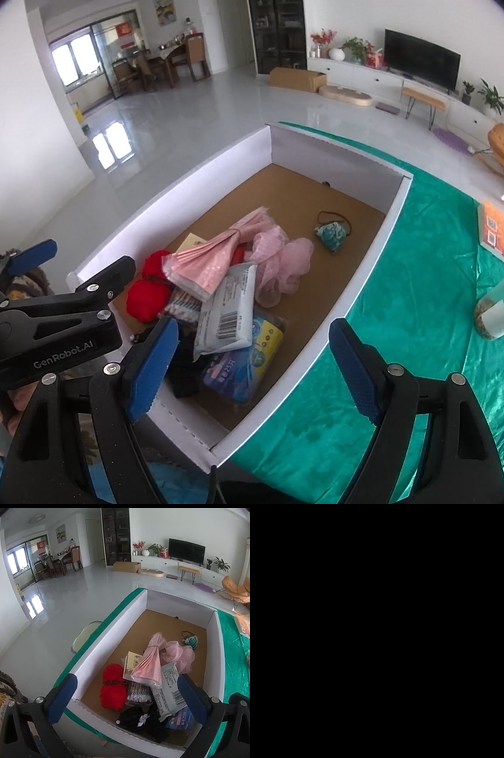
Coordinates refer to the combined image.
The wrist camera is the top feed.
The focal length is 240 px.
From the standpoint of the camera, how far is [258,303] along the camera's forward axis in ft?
0.99

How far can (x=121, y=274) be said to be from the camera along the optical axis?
0.14 meters

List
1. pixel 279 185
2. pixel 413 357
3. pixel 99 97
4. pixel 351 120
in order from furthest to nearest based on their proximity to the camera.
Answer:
pixel 99 97 > pixel 351 120 > pixel 279 185 > pixel 413 357

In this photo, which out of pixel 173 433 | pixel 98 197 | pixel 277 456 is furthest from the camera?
pixel 98 197

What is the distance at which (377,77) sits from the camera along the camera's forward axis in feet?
6.16

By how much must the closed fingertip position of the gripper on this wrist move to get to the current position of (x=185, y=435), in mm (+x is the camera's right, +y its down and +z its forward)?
(-59, 124, 32)

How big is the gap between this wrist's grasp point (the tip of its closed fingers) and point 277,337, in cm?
14.0

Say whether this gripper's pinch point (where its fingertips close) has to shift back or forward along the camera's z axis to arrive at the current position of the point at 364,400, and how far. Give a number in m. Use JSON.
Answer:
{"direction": "back", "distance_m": 0.060}

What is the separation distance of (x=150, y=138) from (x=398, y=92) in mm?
2702

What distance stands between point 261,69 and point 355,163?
3377 millimetres

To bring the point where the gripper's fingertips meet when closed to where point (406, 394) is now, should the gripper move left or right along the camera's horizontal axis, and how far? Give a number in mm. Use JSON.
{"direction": "right", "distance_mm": 51}

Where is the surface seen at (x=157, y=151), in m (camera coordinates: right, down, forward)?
(-0.808, -0.864, 1.822)

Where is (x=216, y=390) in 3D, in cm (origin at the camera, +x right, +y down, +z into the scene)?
(-3.8, 14.6, 22.2)

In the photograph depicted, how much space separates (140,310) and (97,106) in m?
5.24

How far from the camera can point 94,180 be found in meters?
1.71

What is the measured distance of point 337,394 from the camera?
24.8cm

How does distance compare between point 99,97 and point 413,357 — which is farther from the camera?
point 99,97

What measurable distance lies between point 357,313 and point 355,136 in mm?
1827

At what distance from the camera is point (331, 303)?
312mm

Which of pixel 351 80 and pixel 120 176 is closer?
pixel 120 176

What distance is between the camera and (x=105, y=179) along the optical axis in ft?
5.57

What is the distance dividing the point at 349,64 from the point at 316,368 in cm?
306.4

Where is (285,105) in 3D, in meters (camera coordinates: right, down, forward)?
(0.345, -1.510, 2.115)

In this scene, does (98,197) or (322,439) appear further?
(98,197)

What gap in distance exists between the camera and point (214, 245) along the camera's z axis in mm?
310

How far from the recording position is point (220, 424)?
233 mm

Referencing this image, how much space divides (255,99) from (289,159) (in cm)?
234.1
